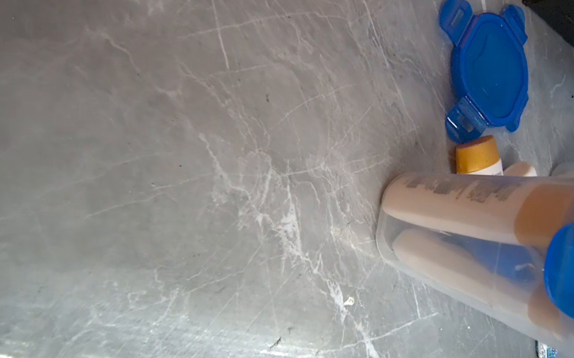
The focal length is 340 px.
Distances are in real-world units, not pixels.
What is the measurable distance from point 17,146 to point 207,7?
0.330 feet

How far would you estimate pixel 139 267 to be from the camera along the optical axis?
182 millimetres

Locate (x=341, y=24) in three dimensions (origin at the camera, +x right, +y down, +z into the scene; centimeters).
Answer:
(3.5, -9.1, 21.3)

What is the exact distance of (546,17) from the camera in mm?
283

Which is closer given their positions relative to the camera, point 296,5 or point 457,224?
point 457,224

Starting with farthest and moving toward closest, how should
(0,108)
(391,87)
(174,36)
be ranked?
(391,87) → (174,36) → (0,108)

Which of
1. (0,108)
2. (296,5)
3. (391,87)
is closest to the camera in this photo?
(0,108)

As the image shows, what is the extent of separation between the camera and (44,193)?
6.59 inches

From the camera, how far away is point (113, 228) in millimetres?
177

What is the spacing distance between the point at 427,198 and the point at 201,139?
0.130 m

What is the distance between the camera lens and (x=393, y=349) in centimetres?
24.5

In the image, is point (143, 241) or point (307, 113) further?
point (307, 113)

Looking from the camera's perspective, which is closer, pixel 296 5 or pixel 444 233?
pixel 444 233

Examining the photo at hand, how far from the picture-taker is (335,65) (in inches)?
8.37

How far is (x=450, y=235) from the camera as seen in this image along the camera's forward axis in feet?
0.570

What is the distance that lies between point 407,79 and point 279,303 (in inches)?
6.56

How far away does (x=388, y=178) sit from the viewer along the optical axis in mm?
233

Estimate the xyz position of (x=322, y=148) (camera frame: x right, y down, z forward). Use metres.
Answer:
(0.023, -0.018, 0.213)

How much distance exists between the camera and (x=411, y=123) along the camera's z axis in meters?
0.238

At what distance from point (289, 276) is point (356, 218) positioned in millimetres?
57

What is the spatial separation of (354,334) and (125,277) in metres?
0.145

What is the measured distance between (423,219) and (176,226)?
0.136 m

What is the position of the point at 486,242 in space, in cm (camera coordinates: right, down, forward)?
(9.9, 3.0, 15.2)
